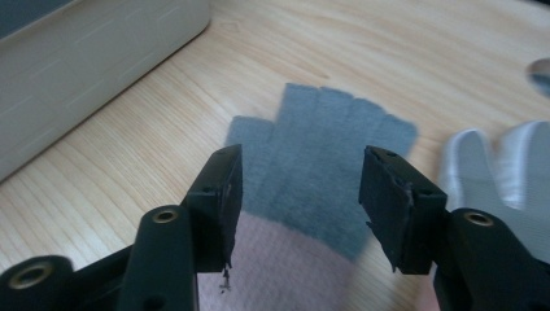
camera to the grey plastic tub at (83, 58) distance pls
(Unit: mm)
173 mm
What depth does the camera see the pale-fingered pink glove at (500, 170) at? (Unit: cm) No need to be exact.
15 cm
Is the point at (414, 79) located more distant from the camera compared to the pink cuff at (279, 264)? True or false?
true
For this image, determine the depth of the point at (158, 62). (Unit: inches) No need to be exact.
9 in
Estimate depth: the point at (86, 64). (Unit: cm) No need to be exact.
18 cm
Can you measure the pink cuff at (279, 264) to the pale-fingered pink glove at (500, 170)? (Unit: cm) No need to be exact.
13 cm
